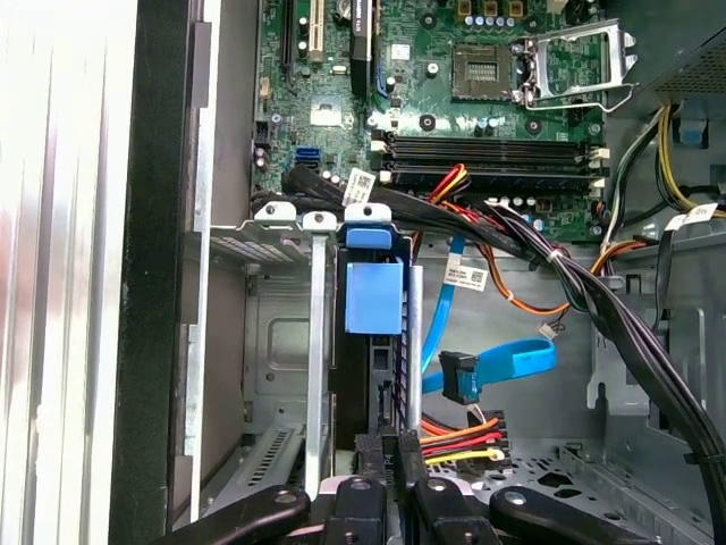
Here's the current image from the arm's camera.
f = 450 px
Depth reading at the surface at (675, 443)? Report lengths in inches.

Somewhere near 9.5 in.

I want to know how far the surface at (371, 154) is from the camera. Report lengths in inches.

Maybe 12.2 in.

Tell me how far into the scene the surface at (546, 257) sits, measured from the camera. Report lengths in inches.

I'd say 9.6 in.

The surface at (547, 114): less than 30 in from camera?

yes

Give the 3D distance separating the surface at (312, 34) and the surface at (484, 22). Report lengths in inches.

4.8 in or so.

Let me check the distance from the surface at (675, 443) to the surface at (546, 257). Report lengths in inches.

They're about 4.8 in apart.

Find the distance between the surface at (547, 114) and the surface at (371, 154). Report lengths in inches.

The distance is about 5.0 in.

